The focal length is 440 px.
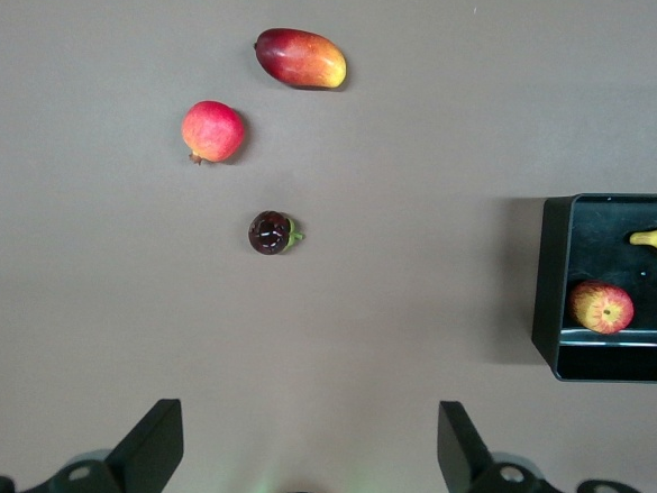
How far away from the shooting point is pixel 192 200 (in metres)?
0.651

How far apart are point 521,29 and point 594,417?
0.581 metres

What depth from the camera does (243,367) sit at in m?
0.685

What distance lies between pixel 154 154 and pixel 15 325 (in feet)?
1.204

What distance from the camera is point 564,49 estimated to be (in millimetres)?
582

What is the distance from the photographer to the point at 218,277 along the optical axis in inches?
26.22

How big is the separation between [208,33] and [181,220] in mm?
267

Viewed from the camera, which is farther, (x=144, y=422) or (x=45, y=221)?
(x=45, y=221)

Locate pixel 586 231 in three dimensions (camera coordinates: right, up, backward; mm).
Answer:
(371, 21, -614)

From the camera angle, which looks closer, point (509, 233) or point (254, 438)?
point (509, 233)

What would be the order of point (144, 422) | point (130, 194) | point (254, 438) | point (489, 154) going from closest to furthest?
point (144, 422) < point (489, 154) < point (130, 194) < point (254, 438)

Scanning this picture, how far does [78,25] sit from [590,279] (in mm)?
819

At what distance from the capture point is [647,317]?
624 mm

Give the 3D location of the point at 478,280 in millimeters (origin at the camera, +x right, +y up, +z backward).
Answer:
(222, -50, -637)

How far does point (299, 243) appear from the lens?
648 millimetres

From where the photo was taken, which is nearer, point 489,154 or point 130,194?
point 489,154

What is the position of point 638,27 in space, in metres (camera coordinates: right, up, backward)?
(0.409, 0.289, -0.572)

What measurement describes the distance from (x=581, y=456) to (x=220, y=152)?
2.340 feet

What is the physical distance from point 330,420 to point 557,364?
0.347 metres

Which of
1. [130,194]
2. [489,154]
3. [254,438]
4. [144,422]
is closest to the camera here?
[144,422]

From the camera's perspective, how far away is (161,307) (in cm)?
68.0

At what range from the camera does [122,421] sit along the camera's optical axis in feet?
2.347

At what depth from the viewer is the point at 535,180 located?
611 millimetres
